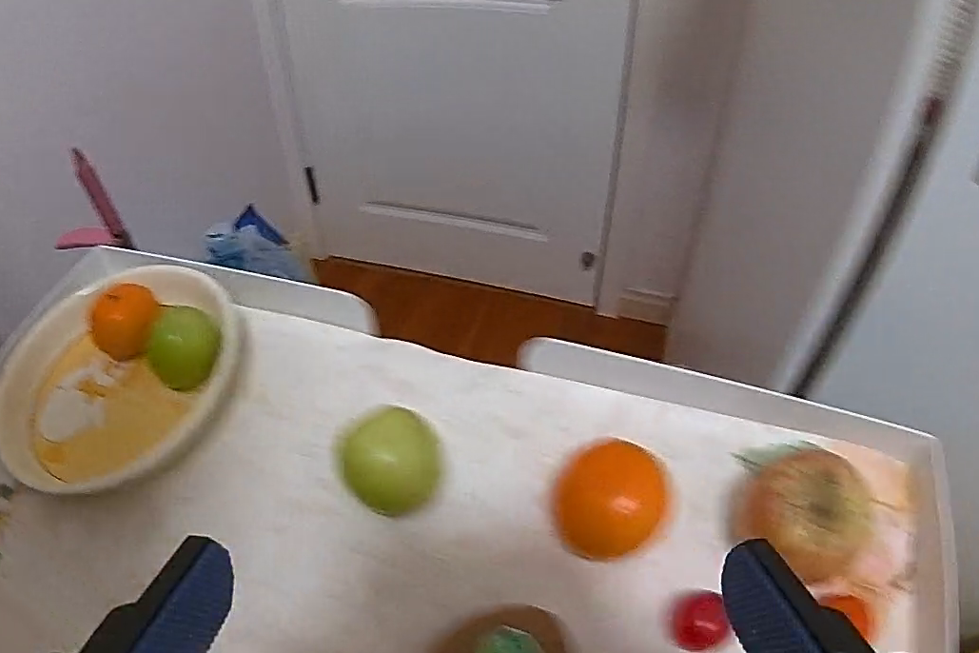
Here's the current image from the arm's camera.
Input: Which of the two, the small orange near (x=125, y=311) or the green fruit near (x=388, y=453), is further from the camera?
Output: That would be the small orange.
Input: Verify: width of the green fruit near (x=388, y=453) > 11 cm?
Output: No.
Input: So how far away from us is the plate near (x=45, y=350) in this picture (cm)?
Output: It's roughly 36.5 cm from the lens.
